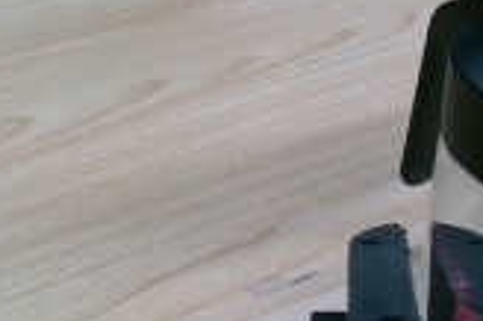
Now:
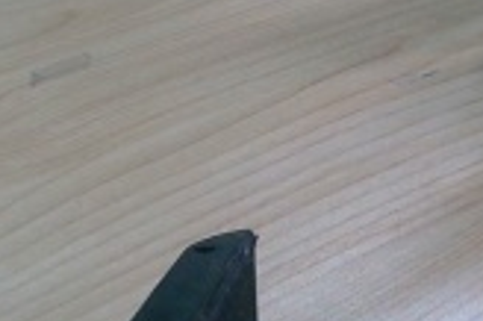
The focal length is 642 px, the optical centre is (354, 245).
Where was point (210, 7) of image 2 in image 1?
[59, 153]
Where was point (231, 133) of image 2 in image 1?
out of view
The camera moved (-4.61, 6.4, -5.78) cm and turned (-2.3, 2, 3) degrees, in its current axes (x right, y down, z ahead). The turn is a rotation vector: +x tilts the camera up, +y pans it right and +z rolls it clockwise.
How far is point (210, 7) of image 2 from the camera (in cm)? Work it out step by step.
Match in image 1: (59, 153)
Lens distortion: small
Corrected for the turn = (59, 153) rotated by (2.3, -2, -3) degrees = (24, 141)
Disparity in x = 24 - 210 = -186 px
Pixels from centre = 24 - 354 = -330 px
Depth = (focal length · move right - pixels from centre · move ahead) / disparity = (642 · (-4.61) - (-330) · (-5.78)) / (-186) = (-2959.62 - 1907.4) / (-186) = -4867.02 / (-186) = 26.2 cm
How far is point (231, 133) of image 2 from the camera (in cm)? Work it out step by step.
Match in image 1: out of view, so can't triangulate
Depth ≈ 20.2 cm
